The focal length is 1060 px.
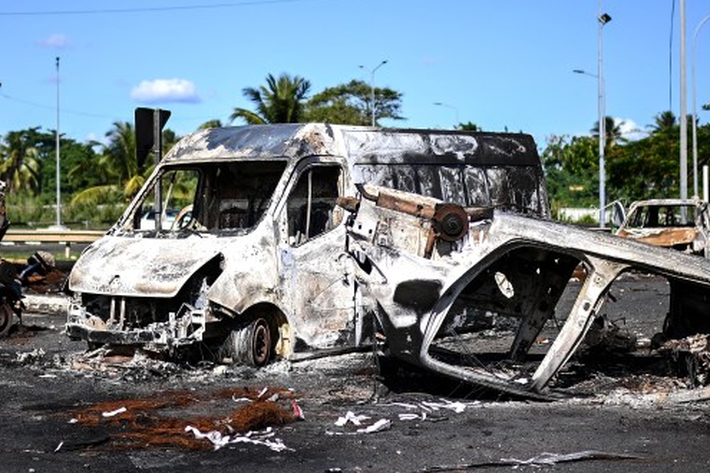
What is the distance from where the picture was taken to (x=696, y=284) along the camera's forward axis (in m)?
8.55

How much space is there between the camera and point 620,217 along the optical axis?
2286cm

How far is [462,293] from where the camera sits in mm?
8638

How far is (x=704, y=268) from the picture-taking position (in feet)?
27.3

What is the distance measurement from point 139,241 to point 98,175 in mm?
57078

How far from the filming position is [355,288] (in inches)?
409

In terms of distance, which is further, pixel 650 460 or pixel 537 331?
pixel 537 331

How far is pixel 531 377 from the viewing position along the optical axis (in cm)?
869

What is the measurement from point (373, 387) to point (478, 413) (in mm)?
1249

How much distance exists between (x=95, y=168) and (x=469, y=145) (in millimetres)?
56749

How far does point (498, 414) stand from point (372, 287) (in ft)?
4.48

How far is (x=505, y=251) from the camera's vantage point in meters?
8.31

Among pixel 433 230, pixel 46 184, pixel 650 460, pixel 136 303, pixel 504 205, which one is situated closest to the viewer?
pixel 650 460

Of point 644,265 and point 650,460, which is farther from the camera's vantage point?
point 644,265

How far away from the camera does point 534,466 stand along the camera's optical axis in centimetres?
672

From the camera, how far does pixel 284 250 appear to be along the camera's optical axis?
32.9ft

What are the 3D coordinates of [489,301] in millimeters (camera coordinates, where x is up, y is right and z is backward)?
(-549, 1131, -9116)

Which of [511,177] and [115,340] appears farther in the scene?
[511,177]

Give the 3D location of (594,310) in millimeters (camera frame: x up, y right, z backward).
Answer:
(-565, 1833, -8361)

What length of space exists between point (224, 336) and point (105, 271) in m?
1.28

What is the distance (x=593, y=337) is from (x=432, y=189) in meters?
2.41

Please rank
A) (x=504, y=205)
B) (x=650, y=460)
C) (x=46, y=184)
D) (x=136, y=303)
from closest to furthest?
(x=650, y=460)
(x=136, y=303)
(x=504, y=205)
(x=46, y=184)

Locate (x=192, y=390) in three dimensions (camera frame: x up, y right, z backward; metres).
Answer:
(-1.34, -1.41, -9.22)
